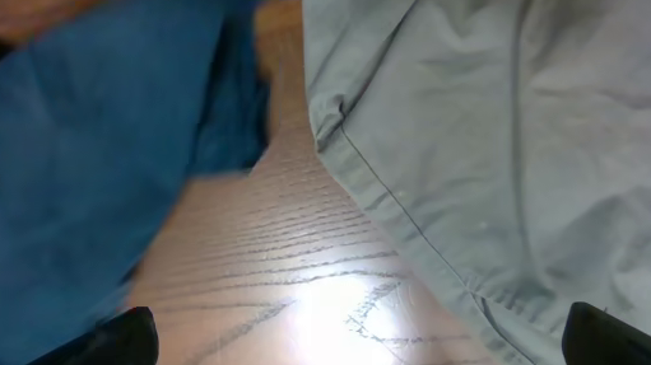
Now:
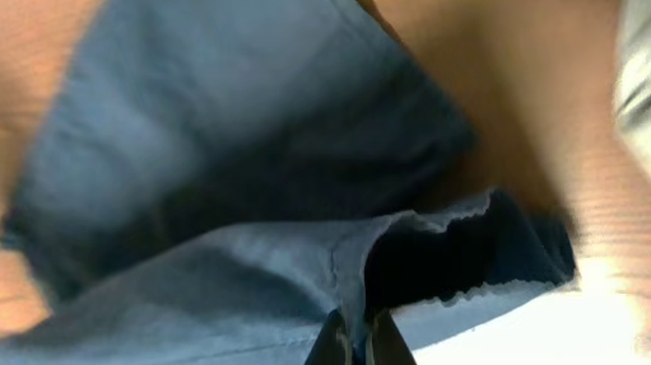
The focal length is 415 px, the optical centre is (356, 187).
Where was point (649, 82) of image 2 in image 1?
[328, 114]
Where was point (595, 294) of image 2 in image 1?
[330, 278]
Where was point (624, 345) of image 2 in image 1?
[356, 313]
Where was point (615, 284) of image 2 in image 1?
[342, 267]
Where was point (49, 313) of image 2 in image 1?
out of view
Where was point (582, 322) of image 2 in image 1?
[325, 302]
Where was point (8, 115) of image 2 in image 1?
out of view
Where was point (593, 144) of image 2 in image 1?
[306, 162]
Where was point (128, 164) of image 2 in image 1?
out of view
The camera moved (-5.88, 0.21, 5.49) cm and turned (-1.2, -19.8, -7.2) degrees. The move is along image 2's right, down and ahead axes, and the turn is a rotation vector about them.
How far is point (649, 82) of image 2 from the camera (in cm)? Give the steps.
In image 1: (328, 114)
Lens distortion: small
Corrected for the turn = (328, 114) rotated by (1.2, 19.8, 7.2) degrees = (485, 108)
Disparity in x = 485 - 649 = -164 px
Pixels from centre = 485 - 356 = 129 px
Depth = (focal length * move right - pixels from centre * move ahead) / disparity = (415 * (-5.88) - 129 * 5.49) / (-164) = (-2440.2 - 708.21) / (-164) = -3148.41 / (-164) = 19.2 cm
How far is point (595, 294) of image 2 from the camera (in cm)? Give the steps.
In image 1: (330, 278)
Lens distortion: small
Corrected for the turn = (330, 278) rotated by (1.2, 19.8, 7.2) degrees = (465, 277)
Disparity in x = 465 - 595 = -130 px
Pixels from centre = 465 - 356 = 109 px
Depth = (focal length * move right - pixels from centre * move ahead) / disparity = (415 * (-5.88) - 109 * 5.49) / (-130) = (-2440.2 - 598.41) / (-130) = -3038.61 / (-130) = 23.4 cm
